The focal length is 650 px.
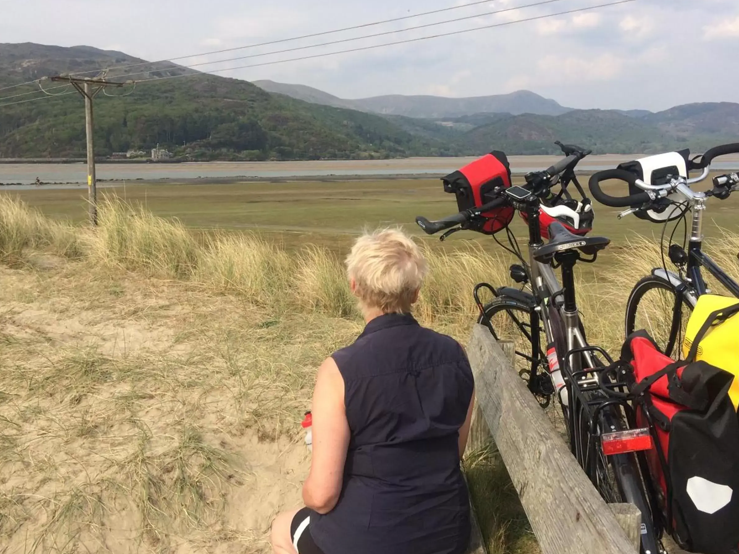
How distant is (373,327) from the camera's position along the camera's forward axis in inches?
80.9

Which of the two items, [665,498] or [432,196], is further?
[432,196]

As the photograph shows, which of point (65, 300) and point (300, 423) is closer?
point (300, 423)

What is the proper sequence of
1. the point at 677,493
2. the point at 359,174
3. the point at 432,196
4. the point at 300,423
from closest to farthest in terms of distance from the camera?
1. the point at 677,493
2. the point at 300,423
3. the point at 432,196
4. the point at 359,174

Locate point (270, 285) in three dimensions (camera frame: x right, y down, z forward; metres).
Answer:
(-1.13, 0.09, 7.42)

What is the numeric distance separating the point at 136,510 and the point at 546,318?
2.18 metres

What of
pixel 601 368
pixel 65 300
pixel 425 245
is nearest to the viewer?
pixel 601 368

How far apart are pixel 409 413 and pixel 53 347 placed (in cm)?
394

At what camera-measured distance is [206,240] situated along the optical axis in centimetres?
1193

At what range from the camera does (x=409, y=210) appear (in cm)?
2355

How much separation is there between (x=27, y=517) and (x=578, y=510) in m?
2.54

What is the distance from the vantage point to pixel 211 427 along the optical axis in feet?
12.8

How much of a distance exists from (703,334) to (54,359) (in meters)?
4.26

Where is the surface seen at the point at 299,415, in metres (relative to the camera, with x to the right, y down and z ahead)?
(-0.43, 0.86, 4.05)

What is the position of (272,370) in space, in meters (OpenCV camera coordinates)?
(-0.71, 0.68, 4.74)

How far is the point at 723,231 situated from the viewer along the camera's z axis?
7.90 meters

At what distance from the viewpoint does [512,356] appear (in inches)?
129

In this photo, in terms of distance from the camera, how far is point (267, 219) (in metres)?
20.6

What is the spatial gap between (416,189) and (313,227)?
62.5 ft

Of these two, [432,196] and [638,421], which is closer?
[638,421]

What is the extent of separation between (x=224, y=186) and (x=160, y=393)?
3781 cm

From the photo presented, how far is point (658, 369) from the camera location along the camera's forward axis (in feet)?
6.78

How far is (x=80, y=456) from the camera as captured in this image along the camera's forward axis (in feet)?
11.5
